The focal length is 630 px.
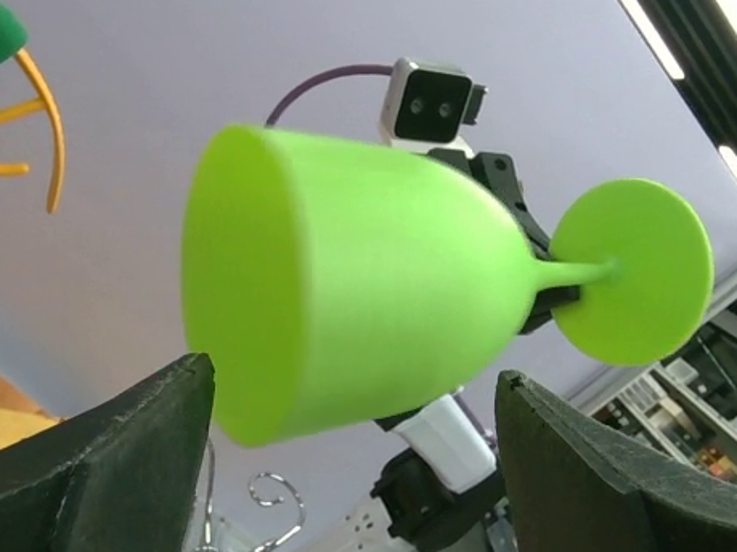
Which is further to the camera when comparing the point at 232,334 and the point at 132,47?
the point at 132,47

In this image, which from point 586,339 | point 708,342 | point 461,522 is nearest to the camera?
point 586,339

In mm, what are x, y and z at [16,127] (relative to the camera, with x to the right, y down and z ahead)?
(-450, -190, 793)

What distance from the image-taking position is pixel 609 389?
95.4cm

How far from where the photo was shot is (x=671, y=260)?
0.751ft

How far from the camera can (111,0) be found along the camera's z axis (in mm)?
756

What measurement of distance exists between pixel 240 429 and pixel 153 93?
0.726 m

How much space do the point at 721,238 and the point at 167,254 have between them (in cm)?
79.0

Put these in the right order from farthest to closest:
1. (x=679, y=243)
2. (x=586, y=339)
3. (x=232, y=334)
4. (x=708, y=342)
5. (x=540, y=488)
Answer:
(x=708, y=342) → (x=586, y=339) → (x=679, y=243) → (x=232, y=334) → (x=540, y=488)

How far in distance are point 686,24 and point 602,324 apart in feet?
11.211

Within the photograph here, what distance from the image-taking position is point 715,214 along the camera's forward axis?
2.961 feet

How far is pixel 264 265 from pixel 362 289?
0.083 feet

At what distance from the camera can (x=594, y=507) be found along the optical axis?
8.6 cm

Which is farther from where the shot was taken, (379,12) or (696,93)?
(696,93)

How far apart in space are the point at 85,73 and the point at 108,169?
0.121 m

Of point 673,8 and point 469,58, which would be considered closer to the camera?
point 469,58

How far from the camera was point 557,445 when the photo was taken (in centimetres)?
10.1

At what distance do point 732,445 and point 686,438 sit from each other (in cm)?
35.6

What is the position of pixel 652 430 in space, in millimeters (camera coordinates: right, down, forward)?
(2144, 1171, 4721)

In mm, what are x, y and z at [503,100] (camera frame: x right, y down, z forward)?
(175, -229, 828)

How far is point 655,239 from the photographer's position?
0.768 feet

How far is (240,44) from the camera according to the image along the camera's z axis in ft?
2.567

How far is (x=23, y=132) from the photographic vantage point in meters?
0.795
